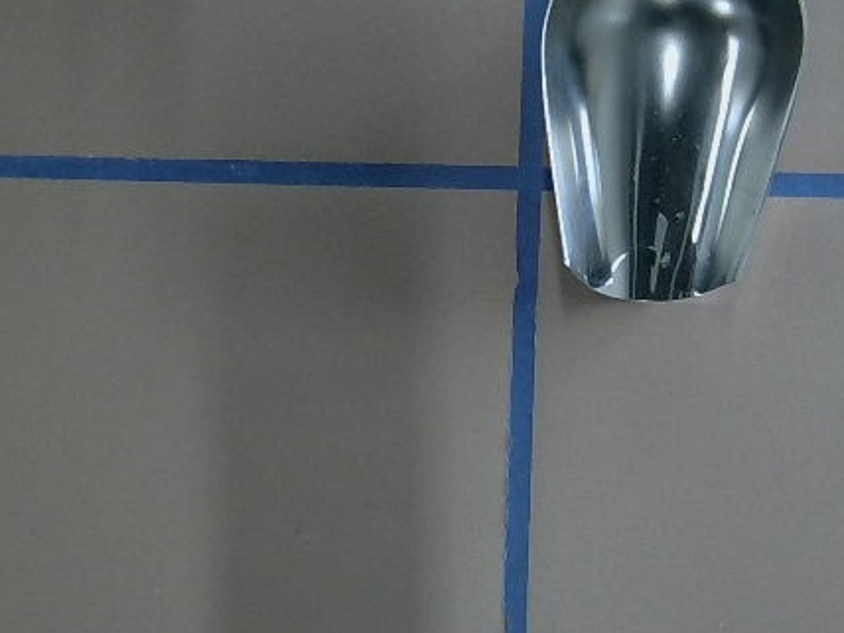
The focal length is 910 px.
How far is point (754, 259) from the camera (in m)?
0.37
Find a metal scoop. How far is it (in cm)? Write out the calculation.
Pixel: (673, 24)
Edge pixels: (543, 50), (801, 50)
Apparent size = 801 - 543 = 258 px
Real size ≈ 9.4 cm
Distance = focal length × real size / apparent size = 910 × 9.4 / 258 = 33.2 cm
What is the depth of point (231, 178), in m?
0.39
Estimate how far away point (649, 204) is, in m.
0.35
